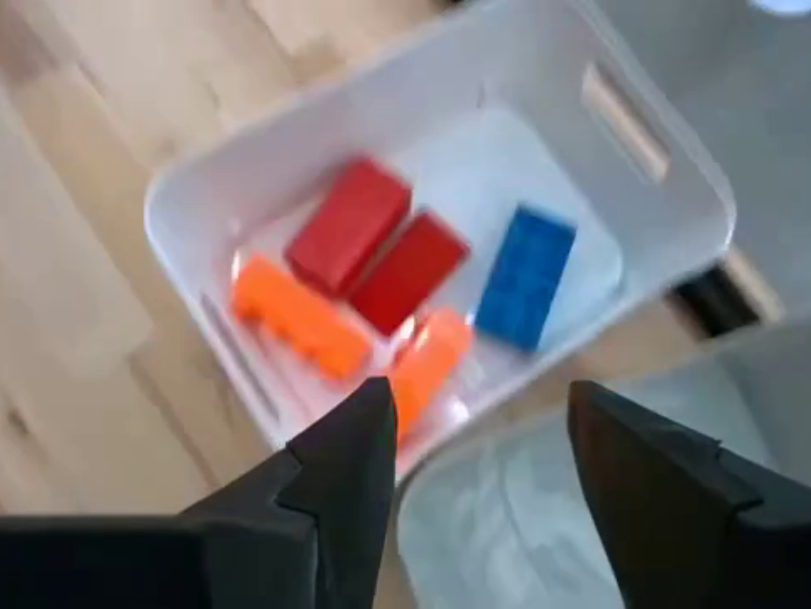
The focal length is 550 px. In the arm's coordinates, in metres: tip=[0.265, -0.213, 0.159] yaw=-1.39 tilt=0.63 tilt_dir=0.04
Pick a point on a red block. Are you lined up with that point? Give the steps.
Red block: pixel (357, 217)
Where the gripper would land if it went straight down: (425, 432)
Error right in the picture ≈ -0.034 m
Error up in the picture ≈ 0.092 m
Picture right, in the arm's axes = (cos(yaw), sin(yaw)) = (cos(-1.39), sin(-1.39)) = (0.180, -0.984)
Picture up, in the arm's axes = (-sin(yaw), cos(yaw)) = (0.984, 0.180)
Move = error right * picture right + error up * picture up = -0.034 * (0.180, -0.984) + 0.092 * (0.984, 0.180) = (0.084, 0.050) m
Goal = tip + move = (0.265, -0.213) + (0.084, 0.050) = (0.349, -0.163) m
Length of the move = sqrt(0.084^2 + 0.050^2) = 0.098 m
Lined up (within 0.02 m)? 0.098 >= 0.02, so no
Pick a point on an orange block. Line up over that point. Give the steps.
Orange block: pixel (276, 301)
Where the gripper would land if it went straight down: (425, 432)
Error right in the picture ≈ -0.067 m
Error up in the picture ≈ 0.053 m
Picture right, in the arm's axes = (cos(yaw), sin(yaw)) = (cos(-1.39), sin(-1.39)) = (0.180, -0.984)
Picture up, in the arm's axes = (-sin(yaw), cos(yaw)) = (0.984, 0.180)
Move = error right * picture right + error up * picture up = -0.067 * (0.180, -0.984) + 0.053 * (0.984, 0.180) = (0.040, 0.075) m
Goal = tip + move = (0.265, -0.213) + (0.040, 0.075) = (0.305, -0.138) m
Length of the move = sqrt(0.040^2 + 0.075^2) = 0.085 m
Already lined up (within 0.02 m)? 0.085 >= 0.02, so no
